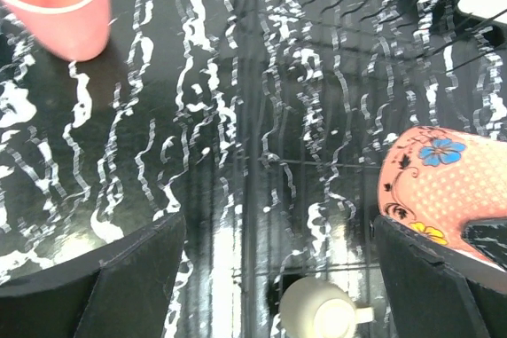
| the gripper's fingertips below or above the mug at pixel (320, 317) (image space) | above |
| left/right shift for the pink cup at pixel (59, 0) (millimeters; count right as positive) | -209 |
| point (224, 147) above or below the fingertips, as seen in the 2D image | above |
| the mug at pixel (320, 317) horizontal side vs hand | right |
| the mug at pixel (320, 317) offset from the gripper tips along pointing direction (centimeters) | 2.1 |
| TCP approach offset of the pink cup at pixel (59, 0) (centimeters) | 24.8 |
